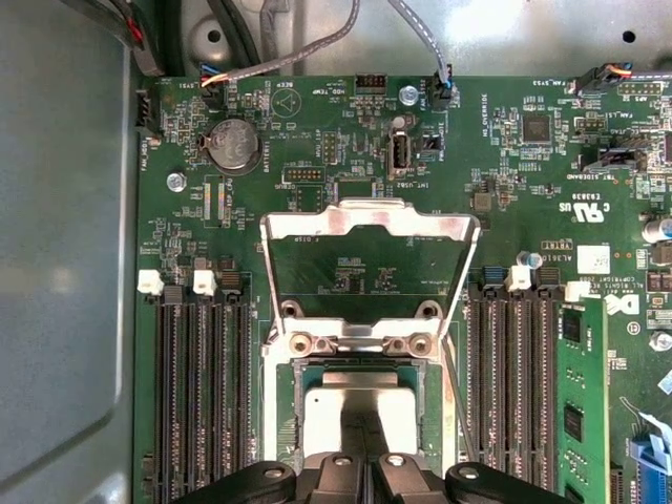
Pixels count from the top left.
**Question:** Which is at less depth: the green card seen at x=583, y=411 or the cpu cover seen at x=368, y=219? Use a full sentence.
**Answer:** Of the green card seen at x=583, y=411 and the cpu cover seen at x=368, y=219, the shallower in depth is the cpu cover.

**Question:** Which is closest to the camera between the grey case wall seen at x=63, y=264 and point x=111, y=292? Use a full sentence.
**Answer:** The nearer to the camera, of the grey case wall seen at x=63, y=264 and point x=111, y=292, is the grey case wall seen at x=63, y=264.

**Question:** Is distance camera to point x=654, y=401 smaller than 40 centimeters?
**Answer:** Yes.

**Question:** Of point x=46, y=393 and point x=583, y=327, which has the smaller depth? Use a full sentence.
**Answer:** In the depth comparison of point x=46, y=393 and point x=583, y=327, the closer one is point x=46, y=393.

